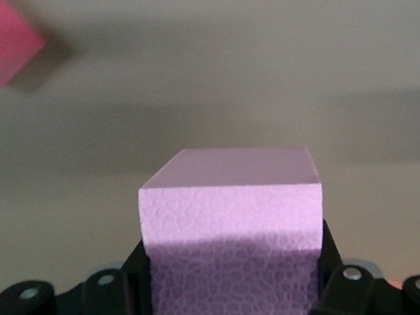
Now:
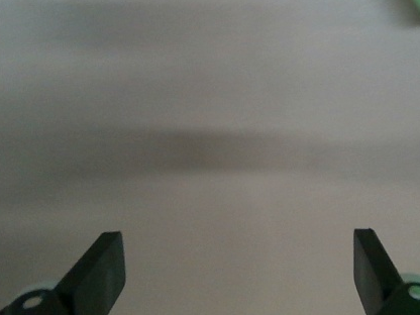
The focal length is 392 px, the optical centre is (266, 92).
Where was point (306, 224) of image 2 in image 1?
out of view
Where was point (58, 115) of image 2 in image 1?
out of view
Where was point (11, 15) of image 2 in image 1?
out of view
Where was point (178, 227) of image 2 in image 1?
out of view
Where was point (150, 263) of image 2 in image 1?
out of view
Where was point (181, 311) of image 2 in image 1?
out of view
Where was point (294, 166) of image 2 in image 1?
out of view
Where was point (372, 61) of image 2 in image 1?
out of view
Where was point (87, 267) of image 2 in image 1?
on the gripper
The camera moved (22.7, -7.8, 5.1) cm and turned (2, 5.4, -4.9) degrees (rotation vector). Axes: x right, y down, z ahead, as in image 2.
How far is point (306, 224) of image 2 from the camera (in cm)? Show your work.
Same point in image 1: out of view, so can't triangulate
Depth ≈ 28.7 cm
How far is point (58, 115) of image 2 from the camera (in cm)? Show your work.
Same point in image 1: out of view, so can't triangulate
Depth ≈ 25.9 cm
